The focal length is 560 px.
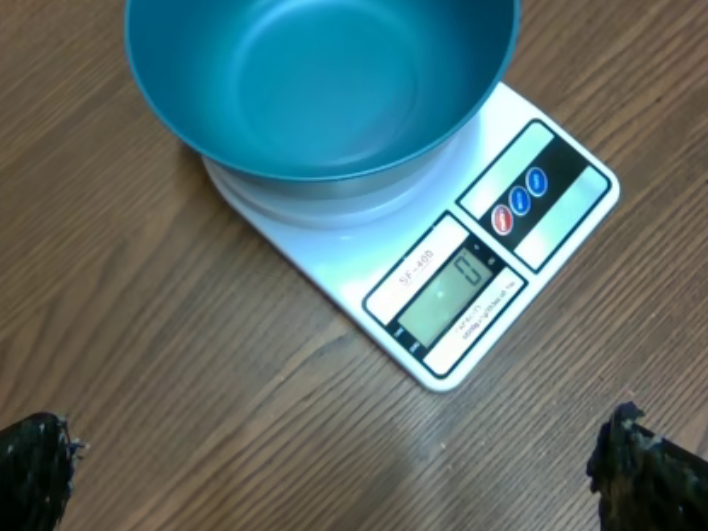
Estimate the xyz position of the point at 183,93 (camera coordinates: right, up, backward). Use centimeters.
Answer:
(-8.0, 8.1, -25.6)

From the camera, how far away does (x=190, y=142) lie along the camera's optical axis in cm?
20.9

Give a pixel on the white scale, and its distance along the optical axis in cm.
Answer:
(476, 284), 28.0 cm

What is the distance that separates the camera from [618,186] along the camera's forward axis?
0.295 metres

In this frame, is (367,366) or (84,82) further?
(84,82)

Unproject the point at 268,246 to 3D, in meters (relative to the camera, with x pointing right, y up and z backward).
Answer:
(-0.048, 0.010, -0.309)

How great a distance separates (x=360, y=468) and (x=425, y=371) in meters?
0.058

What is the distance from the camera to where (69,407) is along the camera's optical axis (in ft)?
0.949

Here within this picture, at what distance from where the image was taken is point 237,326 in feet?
0.975

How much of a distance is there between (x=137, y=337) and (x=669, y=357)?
0.278 meters

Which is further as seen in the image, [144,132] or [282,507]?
[144,132]

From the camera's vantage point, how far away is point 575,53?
334 millimetres

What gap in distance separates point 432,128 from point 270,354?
0.141 metres

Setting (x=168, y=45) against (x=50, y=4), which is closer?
(x=168, y=45)

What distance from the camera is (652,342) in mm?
287

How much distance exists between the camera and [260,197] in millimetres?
272

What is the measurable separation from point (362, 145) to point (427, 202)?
0.145 ft

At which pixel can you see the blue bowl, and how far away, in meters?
(323,60), 0.294 meters

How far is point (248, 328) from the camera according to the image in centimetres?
29.7
